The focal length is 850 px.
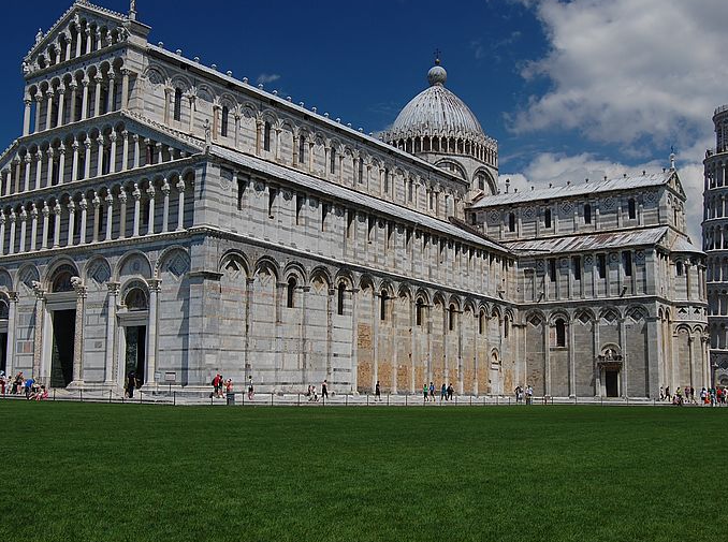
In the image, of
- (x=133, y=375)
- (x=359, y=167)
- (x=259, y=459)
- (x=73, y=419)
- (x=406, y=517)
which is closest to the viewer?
(x=406, y=517)

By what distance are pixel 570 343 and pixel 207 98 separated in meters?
35.0

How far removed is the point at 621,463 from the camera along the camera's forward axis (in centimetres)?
1432

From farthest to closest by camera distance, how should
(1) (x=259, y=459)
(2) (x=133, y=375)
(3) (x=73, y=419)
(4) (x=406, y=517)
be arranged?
1. (2) (x=133, y=375)
2. (3) (x=73, y=419)
3. (1) (x=259, y=459)
4. (4) (x=406, y=517)

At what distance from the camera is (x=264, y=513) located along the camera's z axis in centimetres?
906

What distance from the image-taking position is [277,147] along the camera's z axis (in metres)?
55.8

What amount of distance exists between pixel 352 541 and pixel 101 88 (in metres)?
44.3

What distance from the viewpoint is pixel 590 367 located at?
219 ft

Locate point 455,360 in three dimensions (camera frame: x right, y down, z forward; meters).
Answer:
(6.53, 6.34, 60.31)

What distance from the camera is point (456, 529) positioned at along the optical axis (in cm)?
839

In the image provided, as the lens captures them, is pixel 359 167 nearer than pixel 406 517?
No

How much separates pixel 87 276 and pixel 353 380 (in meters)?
16.1

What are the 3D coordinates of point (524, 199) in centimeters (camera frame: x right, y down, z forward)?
(1413, -633, 7507)

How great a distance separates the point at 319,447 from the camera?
53.8ft

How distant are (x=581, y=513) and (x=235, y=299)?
34.1 metres

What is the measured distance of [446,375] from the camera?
59.0 m

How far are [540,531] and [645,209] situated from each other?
212 feet

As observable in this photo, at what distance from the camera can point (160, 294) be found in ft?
140

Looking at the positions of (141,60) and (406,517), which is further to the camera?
(141,60)

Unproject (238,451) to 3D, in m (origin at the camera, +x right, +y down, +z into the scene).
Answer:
(-2.27, 3.27, 15.29)

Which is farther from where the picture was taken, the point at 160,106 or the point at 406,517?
the point at 160,106

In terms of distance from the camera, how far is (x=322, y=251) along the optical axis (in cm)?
4848

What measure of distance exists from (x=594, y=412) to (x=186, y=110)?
2842cm
